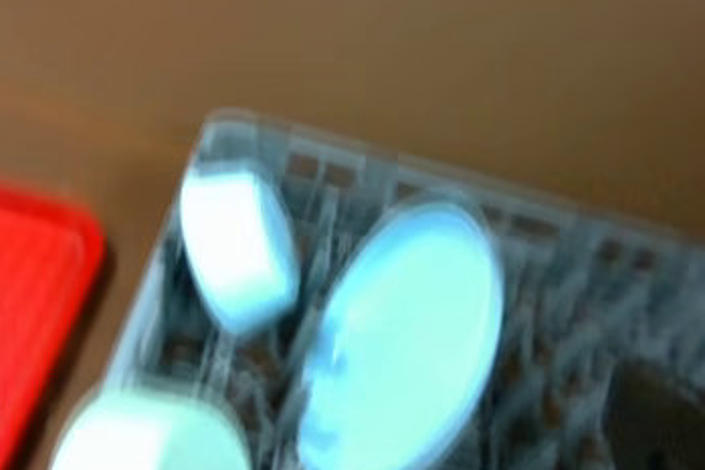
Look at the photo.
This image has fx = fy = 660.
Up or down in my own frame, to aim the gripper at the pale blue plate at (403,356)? down
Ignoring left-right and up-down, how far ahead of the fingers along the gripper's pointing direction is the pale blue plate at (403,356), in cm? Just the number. 24.2
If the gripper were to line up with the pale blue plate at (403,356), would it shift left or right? right
